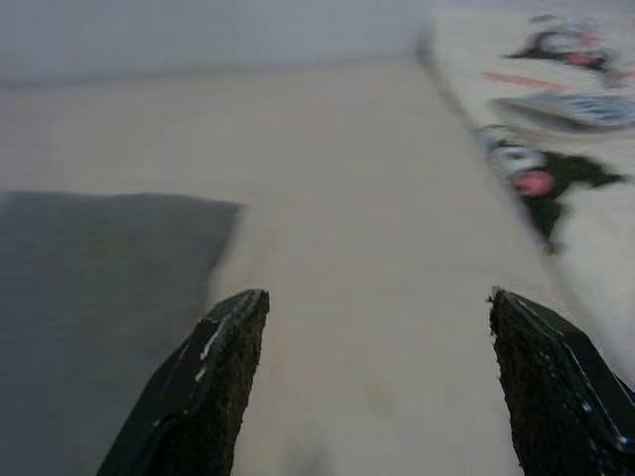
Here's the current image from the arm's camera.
Prompt: From where the camera stands, is the spot at (516,200) or the spot at (62,383) closer? Format: JSON
Response: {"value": "spot at (62,383)"}

Prompt: From the camera, how far is the spot at (378,437) in inches? Format: JSON
Response: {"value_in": 13.8}

Prompt: Report the point-to-point distance between the spot at (62,383) and the spot at (516,200). Answer in inches. Format: JSON
Response: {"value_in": 22.0}

Prompt: Is the distance from the camera to the spot at (195,267) smaller than the distance from the camera to the spot at (343,406)? Format: JSON
Response: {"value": false}

Prompt: Range to the spot at (143,337) in inches? Format: JSON
Response: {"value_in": 15.1}

Prompt: Find the depth of the spot at (221,241). Answer in inches. Format: JSON
Response: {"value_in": 19.3}

Prompt: Distance of the spot at (221,241) relative to the spot at (343,406) in inches? Format: JSON
Response: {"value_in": 9.4}

